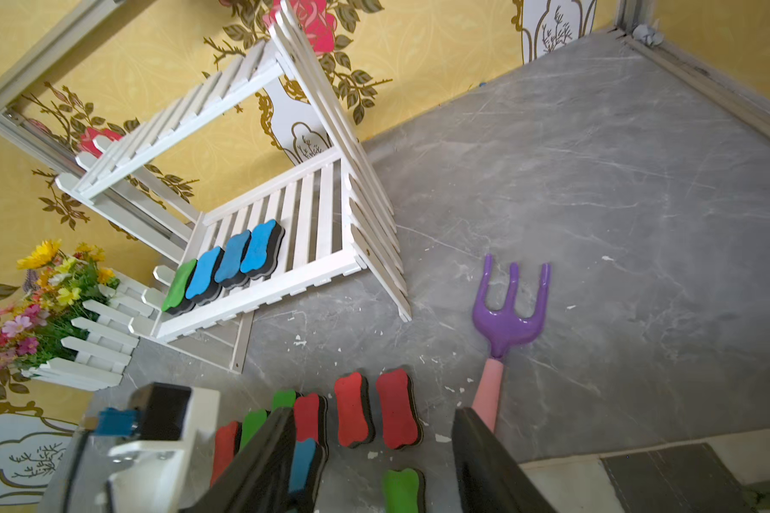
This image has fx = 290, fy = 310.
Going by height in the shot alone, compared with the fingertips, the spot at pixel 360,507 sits lower.
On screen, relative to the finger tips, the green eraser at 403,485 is lower.
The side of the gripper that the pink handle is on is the right.
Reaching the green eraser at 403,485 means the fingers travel 3.2 cm to the right, 20.8 cm down and 9.0 cm forward.
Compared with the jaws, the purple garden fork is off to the right.
